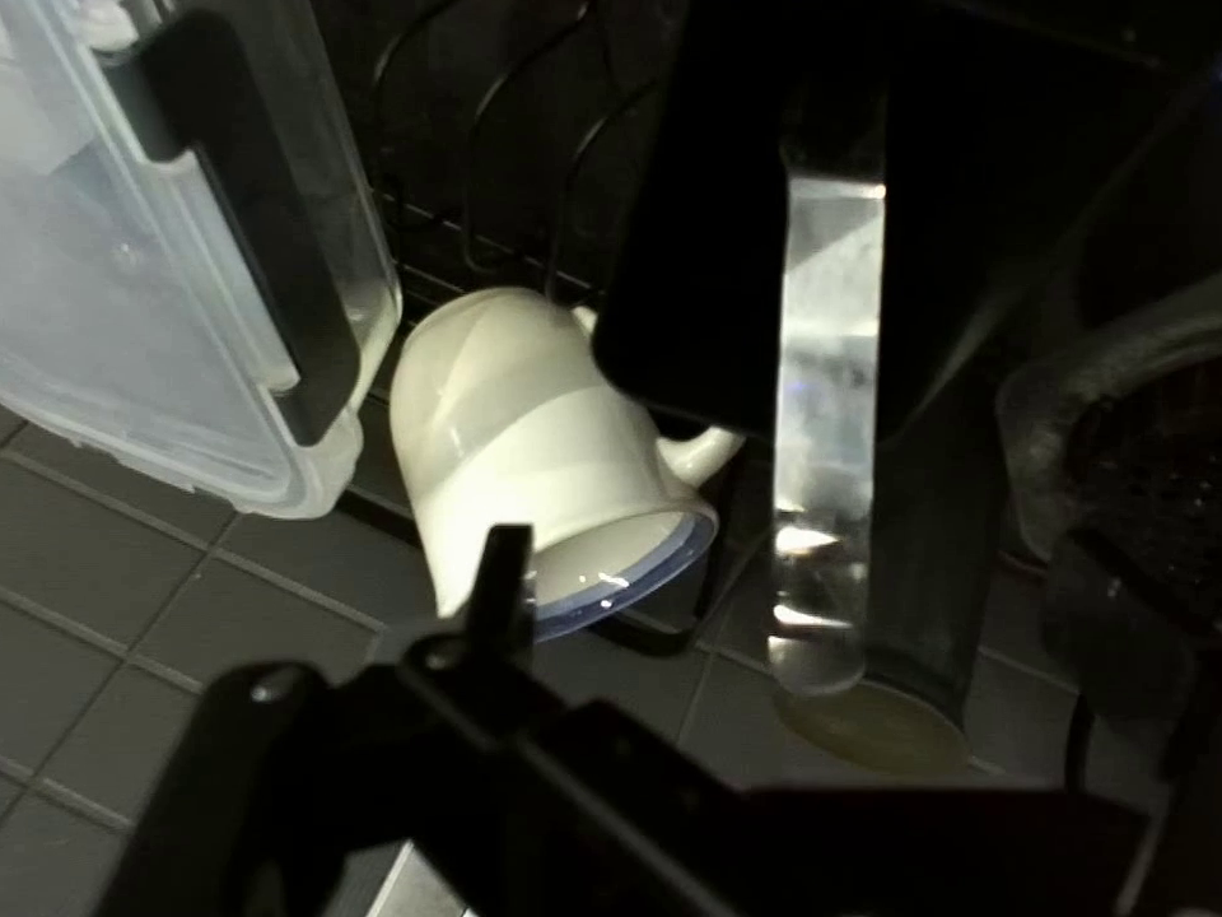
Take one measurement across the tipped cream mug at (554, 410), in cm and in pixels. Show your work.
Real span ≈ 11.4 cm
Opposite edges: (522, 288), (610, 615)
Span in pixels = sqrt((610 - 522)^2 + (615 - 288)^2) = 339 px
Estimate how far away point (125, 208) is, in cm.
17.9
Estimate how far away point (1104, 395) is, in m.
0.173
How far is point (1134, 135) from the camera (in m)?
0.109
